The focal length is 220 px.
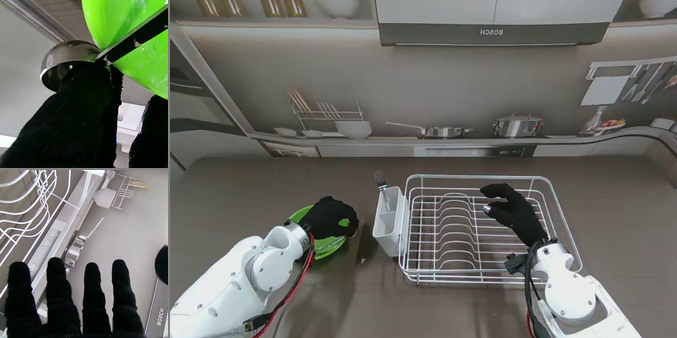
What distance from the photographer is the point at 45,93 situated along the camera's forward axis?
19.0 centimetres

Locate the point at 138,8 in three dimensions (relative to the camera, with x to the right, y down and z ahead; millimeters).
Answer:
(23, -33, 90)

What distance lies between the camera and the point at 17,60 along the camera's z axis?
0.173m

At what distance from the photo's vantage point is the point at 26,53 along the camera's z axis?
18.1 cm

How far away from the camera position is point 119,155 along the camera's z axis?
1.425ft

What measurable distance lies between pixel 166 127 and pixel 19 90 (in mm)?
107

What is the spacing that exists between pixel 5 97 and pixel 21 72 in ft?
0.078

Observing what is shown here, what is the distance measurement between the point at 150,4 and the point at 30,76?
118mm

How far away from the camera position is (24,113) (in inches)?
6.74

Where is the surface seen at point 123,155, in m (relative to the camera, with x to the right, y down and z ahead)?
(0.078, 0.140, 0.429)

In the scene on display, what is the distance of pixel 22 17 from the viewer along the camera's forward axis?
18.3 centimetres

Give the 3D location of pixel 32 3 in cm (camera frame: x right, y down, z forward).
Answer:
(-4.3, -7.0, 20.0)

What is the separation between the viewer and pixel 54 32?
0.768 feet

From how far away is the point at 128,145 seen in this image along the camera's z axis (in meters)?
0.432

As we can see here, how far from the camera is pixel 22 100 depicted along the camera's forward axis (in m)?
0.173
